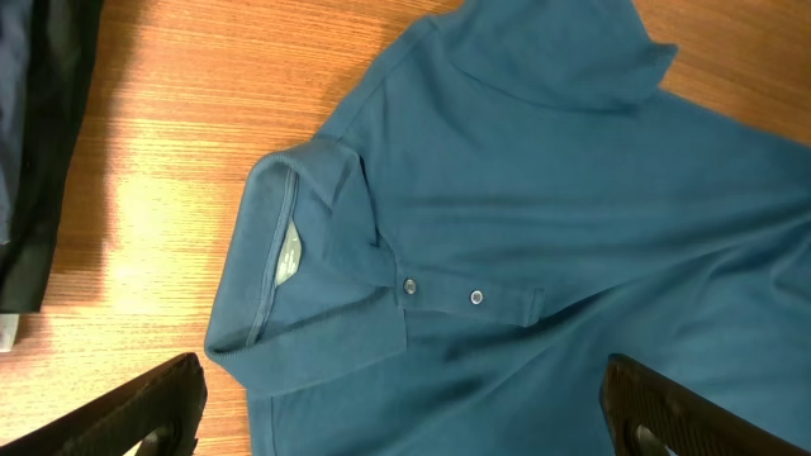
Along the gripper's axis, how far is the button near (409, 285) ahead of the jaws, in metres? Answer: 0.204 metres.
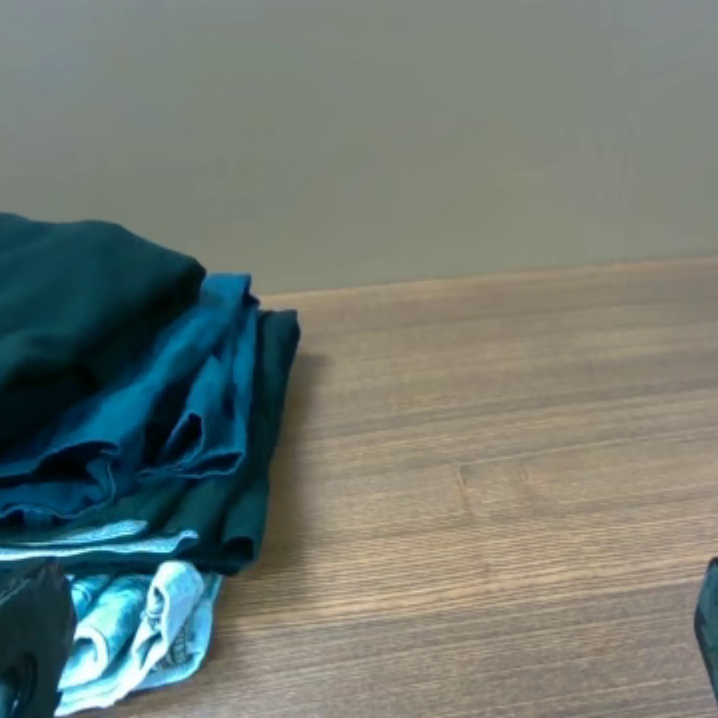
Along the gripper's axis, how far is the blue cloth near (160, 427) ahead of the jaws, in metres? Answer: 0.189 metres.
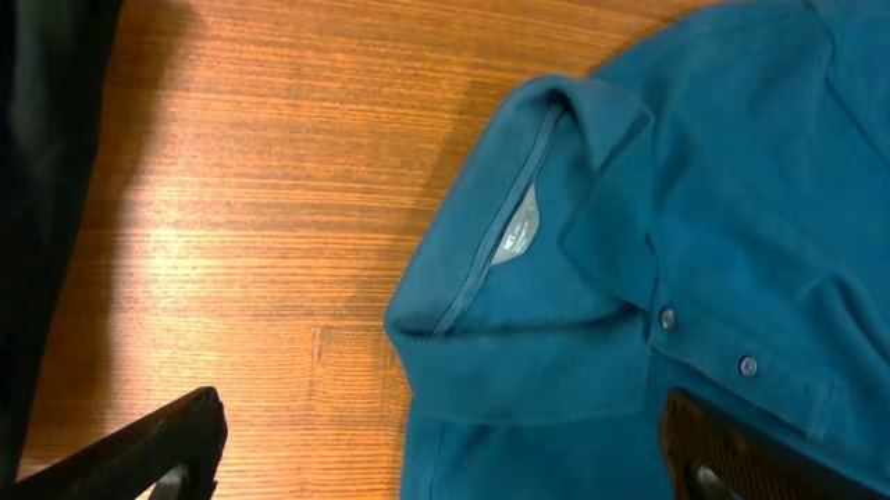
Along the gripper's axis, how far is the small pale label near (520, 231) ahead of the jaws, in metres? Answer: 0.143 metres.
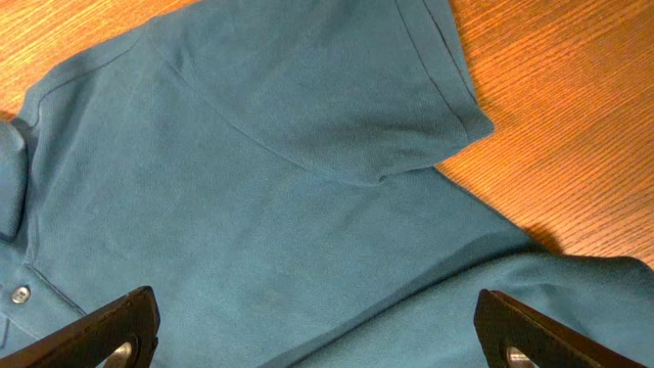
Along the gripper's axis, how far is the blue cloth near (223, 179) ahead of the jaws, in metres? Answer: 0.155 metres.
